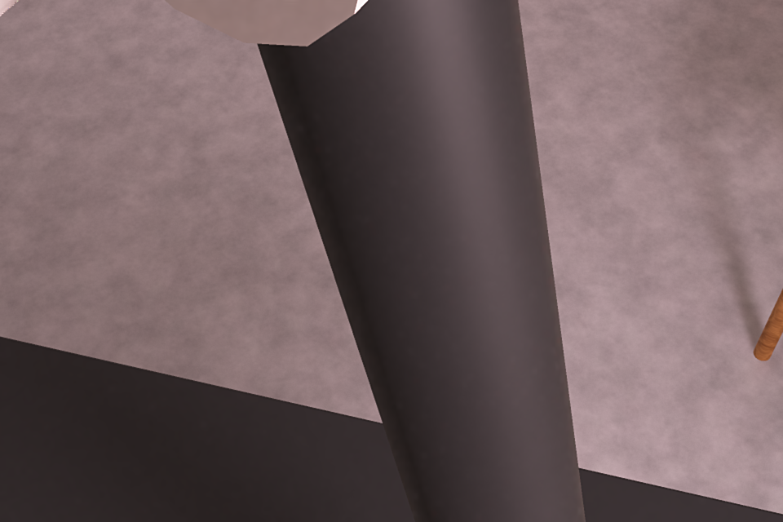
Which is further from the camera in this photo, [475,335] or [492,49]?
[475,335]

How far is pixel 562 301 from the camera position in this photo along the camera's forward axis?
199.0 cm

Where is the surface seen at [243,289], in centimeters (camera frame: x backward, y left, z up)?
(-200.4, 24.8, -4.7)

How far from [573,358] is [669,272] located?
0.806ft

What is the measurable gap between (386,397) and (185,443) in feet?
1.647

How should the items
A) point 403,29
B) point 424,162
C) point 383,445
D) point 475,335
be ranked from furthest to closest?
point 383,445 → point 475,335 → point 424,162 → point 403,29

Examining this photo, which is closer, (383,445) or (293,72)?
(293,72)

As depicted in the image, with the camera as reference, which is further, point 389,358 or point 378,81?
point 389,358

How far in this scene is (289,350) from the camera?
193.4 centimetres

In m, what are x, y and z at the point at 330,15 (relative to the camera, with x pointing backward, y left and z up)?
(-0.212, 0.011, 0.043)

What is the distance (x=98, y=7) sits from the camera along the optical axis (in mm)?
2405

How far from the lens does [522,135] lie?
280 millimetres

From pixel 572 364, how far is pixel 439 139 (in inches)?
66.61

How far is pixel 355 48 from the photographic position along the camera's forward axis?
0.241m

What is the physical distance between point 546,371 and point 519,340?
0.026 meters

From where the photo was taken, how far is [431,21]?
9.45 inches

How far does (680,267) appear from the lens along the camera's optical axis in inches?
79.97

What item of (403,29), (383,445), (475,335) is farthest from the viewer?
(383,445)

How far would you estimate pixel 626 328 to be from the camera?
195.9 centimetres

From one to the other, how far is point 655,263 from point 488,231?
5.907ft

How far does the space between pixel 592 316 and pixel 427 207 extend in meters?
1.731

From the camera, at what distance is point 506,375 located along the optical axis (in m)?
0.327

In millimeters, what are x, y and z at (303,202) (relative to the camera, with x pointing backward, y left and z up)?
(-2113, 156, 103)
